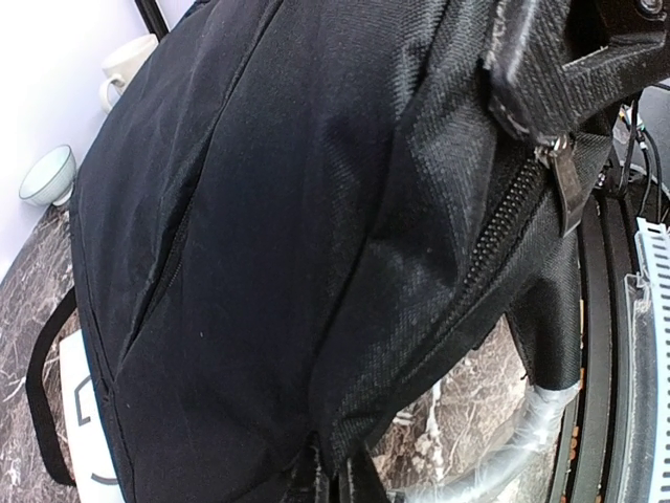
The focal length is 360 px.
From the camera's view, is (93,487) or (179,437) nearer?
(179,437)

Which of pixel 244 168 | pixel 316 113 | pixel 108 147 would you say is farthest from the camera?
pixel 108 147

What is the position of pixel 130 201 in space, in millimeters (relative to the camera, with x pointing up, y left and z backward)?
(32, 124, -204)

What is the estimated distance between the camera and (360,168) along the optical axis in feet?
0.238

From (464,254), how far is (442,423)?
20.4cm

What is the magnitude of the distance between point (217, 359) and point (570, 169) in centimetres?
12.9

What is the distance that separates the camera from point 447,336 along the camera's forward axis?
0.233ft

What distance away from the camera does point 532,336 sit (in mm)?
91

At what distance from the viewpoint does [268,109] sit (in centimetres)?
10.6

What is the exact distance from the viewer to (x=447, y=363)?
0.076 meters

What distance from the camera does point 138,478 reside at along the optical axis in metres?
0.161

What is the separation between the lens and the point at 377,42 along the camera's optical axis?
0.210 ft

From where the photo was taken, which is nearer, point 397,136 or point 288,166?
point 397,136

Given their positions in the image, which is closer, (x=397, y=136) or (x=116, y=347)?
(x=397, y=136)

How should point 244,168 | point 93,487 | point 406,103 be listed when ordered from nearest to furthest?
point 406,103
point 244,168
point 93,487

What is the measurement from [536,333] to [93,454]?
31.9cm

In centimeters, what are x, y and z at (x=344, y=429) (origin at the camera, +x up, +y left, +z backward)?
(-4.0, -0.4, -7.4)

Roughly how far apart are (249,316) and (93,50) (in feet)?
2.247

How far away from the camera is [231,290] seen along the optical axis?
0.123 meters

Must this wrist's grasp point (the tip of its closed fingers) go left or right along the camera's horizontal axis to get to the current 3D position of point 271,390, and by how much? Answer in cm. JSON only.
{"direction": "left", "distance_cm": 2.0}

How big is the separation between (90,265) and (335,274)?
26.2 cm

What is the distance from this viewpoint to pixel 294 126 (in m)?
0.097

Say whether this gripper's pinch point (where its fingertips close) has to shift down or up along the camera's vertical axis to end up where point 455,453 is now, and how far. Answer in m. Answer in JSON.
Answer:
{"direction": "down", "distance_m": 0.080}

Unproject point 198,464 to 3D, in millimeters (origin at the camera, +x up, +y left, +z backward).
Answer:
(-93, 56, -133)

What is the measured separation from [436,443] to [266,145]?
8.41 inches

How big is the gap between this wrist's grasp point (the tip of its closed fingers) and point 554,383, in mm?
75

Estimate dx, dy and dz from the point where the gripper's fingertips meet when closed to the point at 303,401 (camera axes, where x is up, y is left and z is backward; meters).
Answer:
(0.010, 0.009, -0.006)
